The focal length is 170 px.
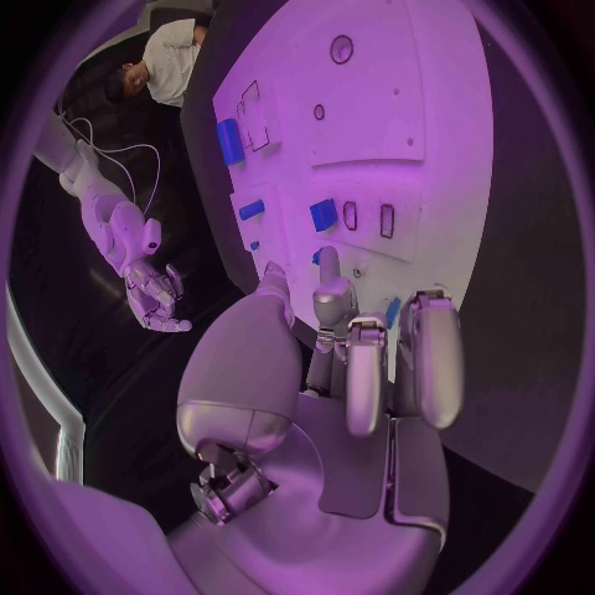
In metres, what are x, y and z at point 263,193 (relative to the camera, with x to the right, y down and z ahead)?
(-0.055, -0.121, 0.221)

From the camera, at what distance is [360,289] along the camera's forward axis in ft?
0.617

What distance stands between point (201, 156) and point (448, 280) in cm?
55.5

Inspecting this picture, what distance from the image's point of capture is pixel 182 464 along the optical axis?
0.398m

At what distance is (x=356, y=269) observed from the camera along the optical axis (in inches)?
6.47

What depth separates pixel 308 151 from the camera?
5.68 inches

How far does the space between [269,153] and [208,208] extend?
1.274 feet

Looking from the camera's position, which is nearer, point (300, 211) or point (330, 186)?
point (330, 186)

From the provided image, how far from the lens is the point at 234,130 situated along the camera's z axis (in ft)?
0.627

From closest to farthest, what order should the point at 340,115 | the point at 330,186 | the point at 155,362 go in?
the point at 340,115 < the point at 330,186 < the point at 155,362

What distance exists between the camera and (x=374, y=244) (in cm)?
14.4

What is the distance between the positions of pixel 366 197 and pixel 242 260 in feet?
1.237

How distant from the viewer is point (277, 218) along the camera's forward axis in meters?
0.227

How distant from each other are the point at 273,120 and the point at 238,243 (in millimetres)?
290

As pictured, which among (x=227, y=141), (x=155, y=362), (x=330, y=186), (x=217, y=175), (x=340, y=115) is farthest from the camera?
(x=155, y=362)

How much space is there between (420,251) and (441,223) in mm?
27

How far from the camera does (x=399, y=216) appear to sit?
116mm

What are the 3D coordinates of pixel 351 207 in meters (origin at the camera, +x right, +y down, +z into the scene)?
(0.046, -0.067, 0.142)

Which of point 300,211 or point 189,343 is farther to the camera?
point 189,343

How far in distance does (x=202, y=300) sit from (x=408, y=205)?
1.037 meters

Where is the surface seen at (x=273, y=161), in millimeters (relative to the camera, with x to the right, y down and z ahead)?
(-37, -144, 191)

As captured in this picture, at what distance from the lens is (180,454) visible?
421 millimetres

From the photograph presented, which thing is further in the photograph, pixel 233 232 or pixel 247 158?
pixel 233 232
